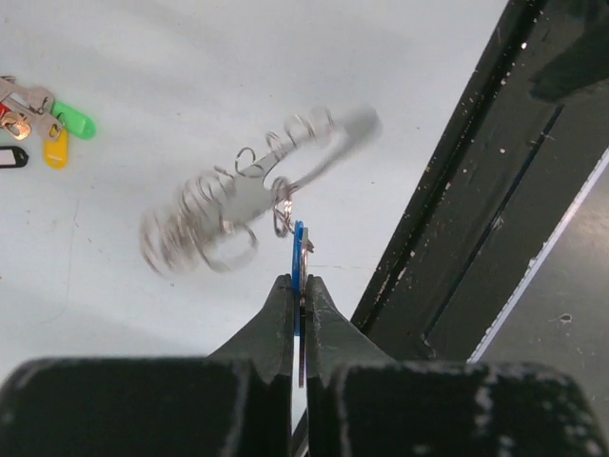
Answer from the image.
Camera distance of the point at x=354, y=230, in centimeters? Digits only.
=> 41.6
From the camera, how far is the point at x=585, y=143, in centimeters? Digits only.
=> 37.2
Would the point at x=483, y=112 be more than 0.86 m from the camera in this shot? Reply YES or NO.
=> NO.
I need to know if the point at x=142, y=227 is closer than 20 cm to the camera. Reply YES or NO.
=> NO.
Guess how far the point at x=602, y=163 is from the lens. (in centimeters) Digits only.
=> 37.9
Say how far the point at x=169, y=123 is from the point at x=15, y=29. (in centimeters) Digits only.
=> 15.3
